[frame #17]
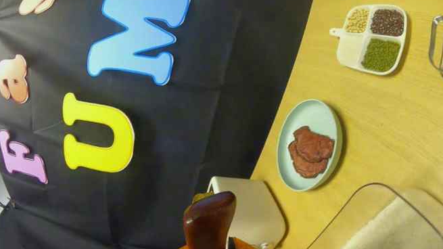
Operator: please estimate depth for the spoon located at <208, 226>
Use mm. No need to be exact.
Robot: 91 mm.
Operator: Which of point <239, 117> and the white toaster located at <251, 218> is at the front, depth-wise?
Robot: The white toaster located at <251, 218>.
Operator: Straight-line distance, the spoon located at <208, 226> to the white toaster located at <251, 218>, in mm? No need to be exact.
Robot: 372 mm.
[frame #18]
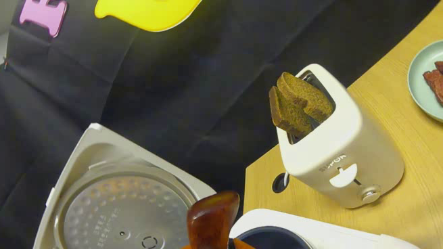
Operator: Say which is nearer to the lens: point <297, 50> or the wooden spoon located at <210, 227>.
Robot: The wooden spoon located at <210, 227>.
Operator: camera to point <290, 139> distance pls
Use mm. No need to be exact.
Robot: 296 mm.
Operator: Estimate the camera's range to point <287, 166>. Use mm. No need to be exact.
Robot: 267 mm.
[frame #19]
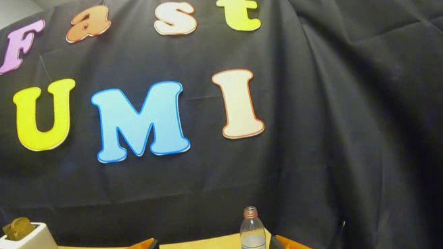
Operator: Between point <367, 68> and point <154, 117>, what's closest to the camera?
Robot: Point <367, 68>.
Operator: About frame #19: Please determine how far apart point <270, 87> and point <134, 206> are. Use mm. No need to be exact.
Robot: 754 mm.
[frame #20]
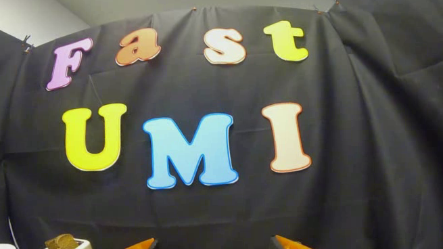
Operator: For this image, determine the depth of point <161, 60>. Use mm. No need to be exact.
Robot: 936 mm.
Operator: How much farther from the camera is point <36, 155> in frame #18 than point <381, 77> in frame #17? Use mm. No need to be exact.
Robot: 356 mm.
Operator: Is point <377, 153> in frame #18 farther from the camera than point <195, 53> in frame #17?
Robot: No.
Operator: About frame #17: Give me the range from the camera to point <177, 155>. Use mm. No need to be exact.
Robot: 759 mm.
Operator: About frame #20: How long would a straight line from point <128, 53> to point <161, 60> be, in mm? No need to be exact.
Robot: 186 mm.
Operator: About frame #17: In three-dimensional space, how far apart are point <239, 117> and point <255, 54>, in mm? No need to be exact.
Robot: 241 mm.
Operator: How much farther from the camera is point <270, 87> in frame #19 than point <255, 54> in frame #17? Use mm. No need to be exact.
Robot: 233 mm.
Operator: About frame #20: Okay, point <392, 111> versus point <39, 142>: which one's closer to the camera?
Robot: Point <392, 111>.
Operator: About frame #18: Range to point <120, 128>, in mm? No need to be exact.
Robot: 740 mm.
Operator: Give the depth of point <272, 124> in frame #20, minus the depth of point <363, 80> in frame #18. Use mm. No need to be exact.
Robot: 387 mm.
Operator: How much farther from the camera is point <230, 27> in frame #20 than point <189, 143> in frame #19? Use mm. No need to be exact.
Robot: 212 mm.
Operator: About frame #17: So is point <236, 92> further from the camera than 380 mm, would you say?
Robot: Yes.
